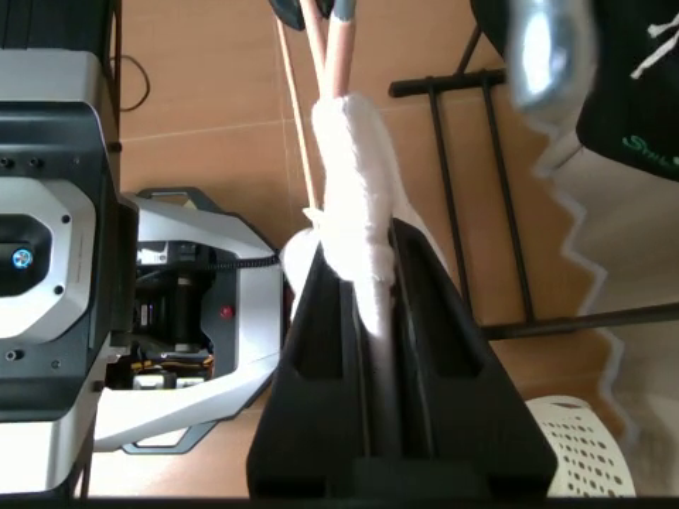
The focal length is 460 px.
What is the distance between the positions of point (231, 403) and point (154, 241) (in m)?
0.446

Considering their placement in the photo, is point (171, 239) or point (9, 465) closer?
point (9, 465)

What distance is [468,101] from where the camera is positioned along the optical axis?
135.6 cm

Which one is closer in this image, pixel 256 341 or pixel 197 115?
pixel 256 341

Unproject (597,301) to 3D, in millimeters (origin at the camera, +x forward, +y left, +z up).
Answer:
(1280, -715, -131)

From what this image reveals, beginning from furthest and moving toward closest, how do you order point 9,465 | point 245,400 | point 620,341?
1. point 620,341
2. point 245,400
3. point 9,465

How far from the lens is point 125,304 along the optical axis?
1.705 ft

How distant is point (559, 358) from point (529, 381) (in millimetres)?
107

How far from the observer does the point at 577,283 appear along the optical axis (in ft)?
4.250

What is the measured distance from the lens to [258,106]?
4.709ft

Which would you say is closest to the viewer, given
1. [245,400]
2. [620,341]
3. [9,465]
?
[9,465]

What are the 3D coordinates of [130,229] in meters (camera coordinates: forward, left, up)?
(0.532, 0.241, 0.029)

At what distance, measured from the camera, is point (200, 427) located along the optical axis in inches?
41.44

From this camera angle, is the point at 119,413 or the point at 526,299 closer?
the point at 119,413

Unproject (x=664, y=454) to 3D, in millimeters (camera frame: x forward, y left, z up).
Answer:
(1090, -769, -475)

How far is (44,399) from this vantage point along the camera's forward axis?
38.8 cm

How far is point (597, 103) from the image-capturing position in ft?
2.288

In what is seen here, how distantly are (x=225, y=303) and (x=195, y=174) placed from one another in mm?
491

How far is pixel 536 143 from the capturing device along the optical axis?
4.419ft

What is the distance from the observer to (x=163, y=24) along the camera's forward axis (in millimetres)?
1464

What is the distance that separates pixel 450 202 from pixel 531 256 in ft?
0.890

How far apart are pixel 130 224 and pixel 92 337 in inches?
6.26

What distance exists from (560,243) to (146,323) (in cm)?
113.0
